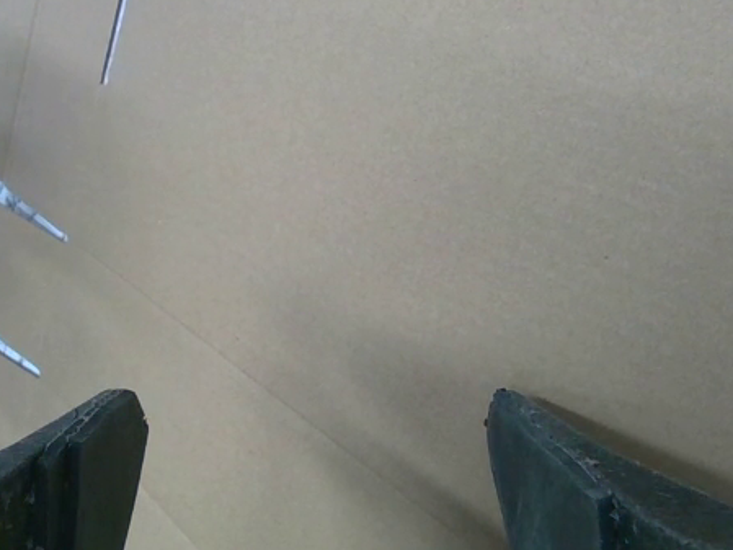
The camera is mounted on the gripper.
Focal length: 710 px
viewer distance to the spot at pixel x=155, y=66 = 243 mm
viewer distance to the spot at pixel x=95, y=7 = 270 mm
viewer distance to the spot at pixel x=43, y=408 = 283 mm
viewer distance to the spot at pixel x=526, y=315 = 151 mm
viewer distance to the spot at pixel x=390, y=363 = 173 mm
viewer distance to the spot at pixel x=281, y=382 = 196 mm
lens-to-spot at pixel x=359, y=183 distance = 182 mm
